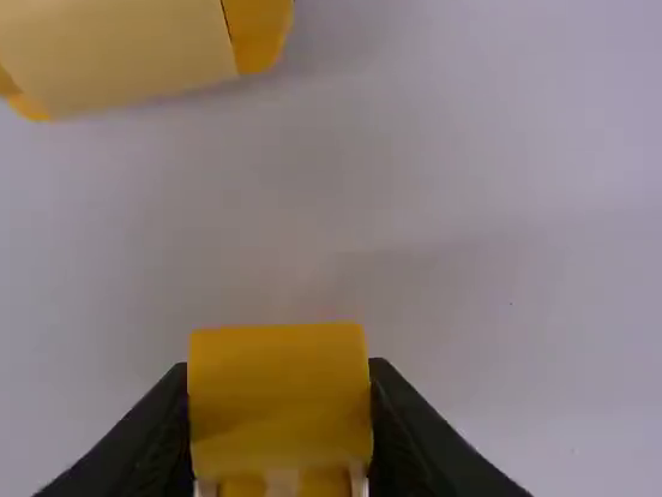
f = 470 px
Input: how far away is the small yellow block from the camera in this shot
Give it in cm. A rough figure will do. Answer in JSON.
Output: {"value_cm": 8}
